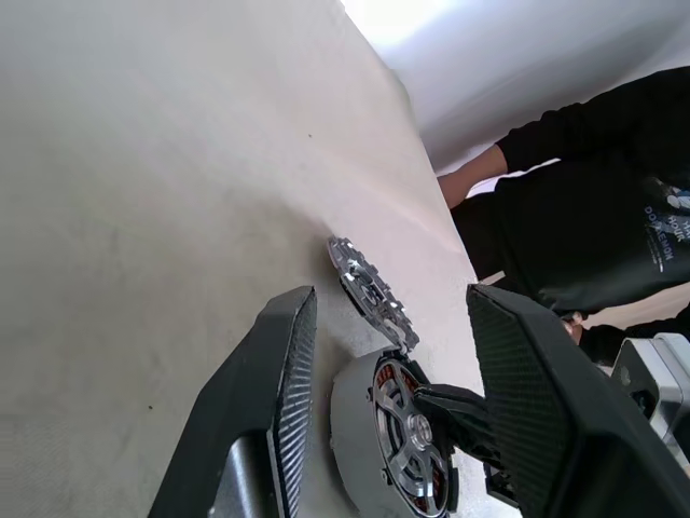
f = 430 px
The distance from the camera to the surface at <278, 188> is 26 cm.
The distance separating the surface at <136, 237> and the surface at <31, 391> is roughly 6 cm.
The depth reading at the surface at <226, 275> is 19 cm.
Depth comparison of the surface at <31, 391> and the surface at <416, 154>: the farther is the surface at <416, 154>.
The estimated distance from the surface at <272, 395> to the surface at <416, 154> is 67 cm.
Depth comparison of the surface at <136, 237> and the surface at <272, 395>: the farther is the surface at <136, 237>.
